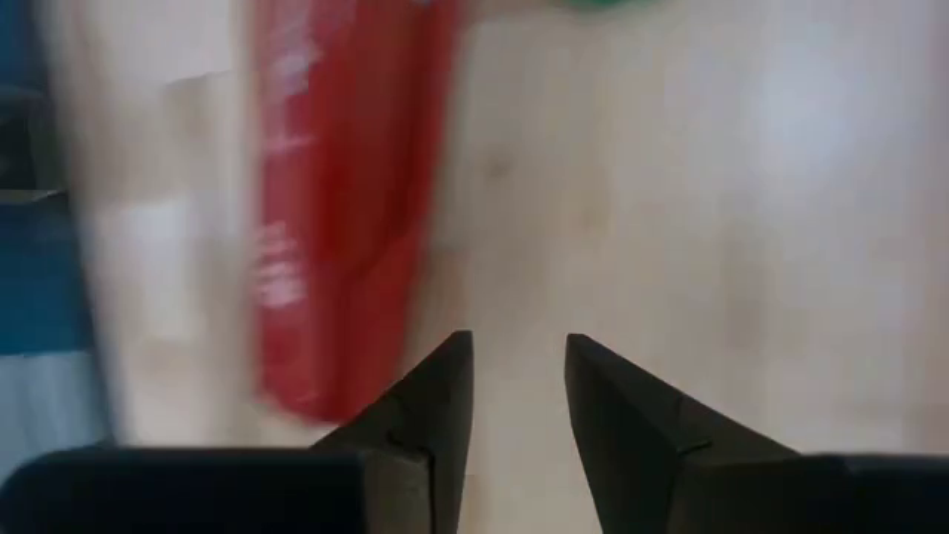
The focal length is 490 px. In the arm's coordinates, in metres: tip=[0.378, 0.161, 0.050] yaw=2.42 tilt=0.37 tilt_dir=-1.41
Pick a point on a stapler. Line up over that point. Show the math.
Stapler: pixel (341, 193)
Spot straight below the gripper: (557, 302)
Offset right in the picture ≈ -0.054 m
Offset up in the picture ≈ 0.036 m
Picture right, in the arm's axes = (cos(yaw), sin(yaw)) = (cos(2.42), sin(2.42)) = (-0.751, 0.661)
Picture up, in the arm's axes = (-sin(yaw), cos(yaw)) = (-0.661, -0.751)
Move = offset right × picture right + offset up × picture up = -0.054 × (-0.751, 0.661) + 0.036 × (-0.661, -0.751) = (0.017, -0.063) m
Goal = tip + move = (0.378, 0.161) + (0.017, -0.063) = (0.395, 0.098) m
Distance to move = √(0.017² + (-0.063)²) = 0.065 m
Lined up already (within 0.02 m)? 0.065 ≥ 0.02, so no
